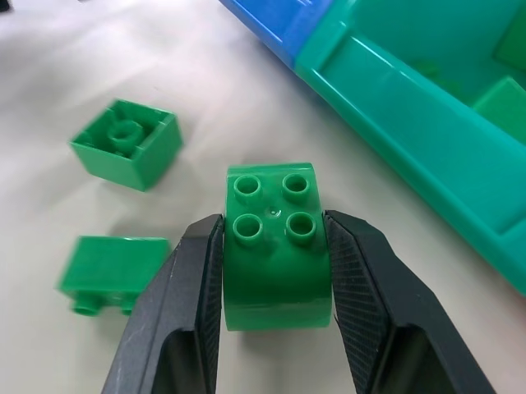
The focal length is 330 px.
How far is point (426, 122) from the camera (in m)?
0.10
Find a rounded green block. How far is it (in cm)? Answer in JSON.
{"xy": [274, 245], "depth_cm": 9.3}
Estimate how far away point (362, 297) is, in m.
0.07
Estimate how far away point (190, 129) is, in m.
0.16
